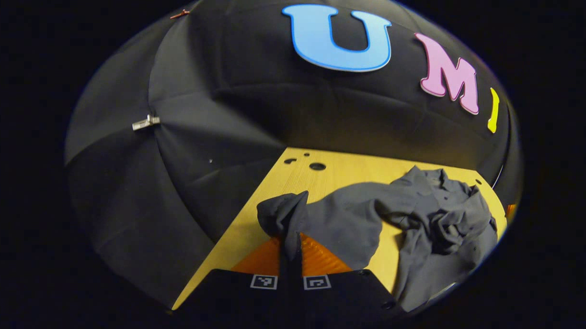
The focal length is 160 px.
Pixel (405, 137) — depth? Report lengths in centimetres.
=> 42.5 centimetres
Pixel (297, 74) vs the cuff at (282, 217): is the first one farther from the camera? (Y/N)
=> Y
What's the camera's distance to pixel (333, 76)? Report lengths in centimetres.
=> 35.6 centimetres
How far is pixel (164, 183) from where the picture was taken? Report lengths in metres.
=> 0.343 metres
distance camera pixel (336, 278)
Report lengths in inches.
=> 2.3 inches
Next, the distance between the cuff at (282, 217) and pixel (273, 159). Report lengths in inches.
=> 17.8 inches
